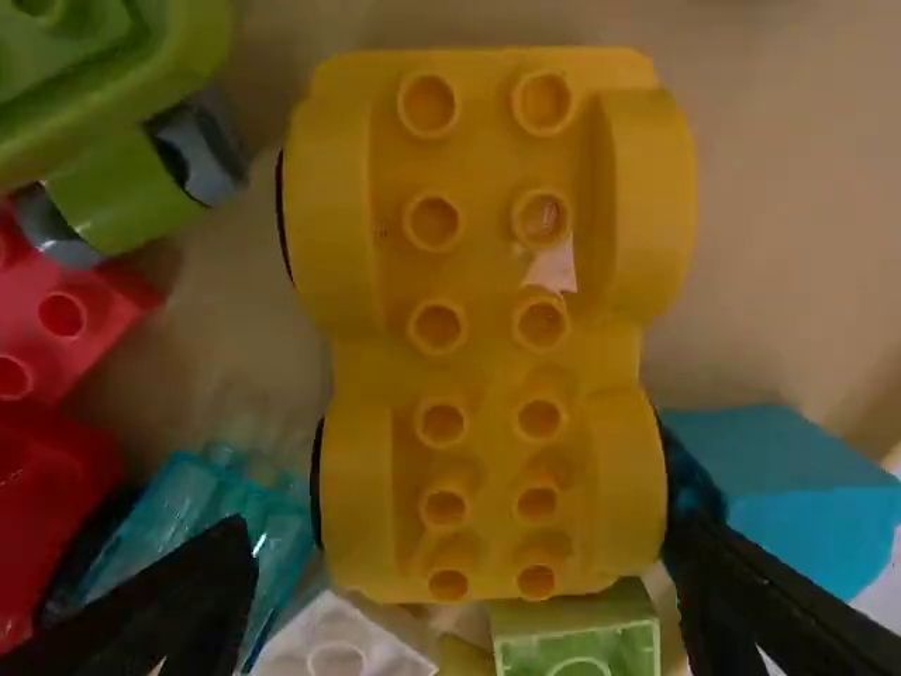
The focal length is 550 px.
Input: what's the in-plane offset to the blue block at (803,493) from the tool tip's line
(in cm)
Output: right: 5.5, up: 1.2
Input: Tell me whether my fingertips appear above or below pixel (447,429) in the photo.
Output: below
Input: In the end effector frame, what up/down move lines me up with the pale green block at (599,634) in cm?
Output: down: 2.4
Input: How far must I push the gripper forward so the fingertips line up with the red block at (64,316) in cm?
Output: 2.1
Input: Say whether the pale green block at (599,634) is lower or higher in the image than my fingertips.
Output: lower
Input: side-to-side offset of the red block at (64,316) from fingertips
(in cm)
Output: left: 7.3
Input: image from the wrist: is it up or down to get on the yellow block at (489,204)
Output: up
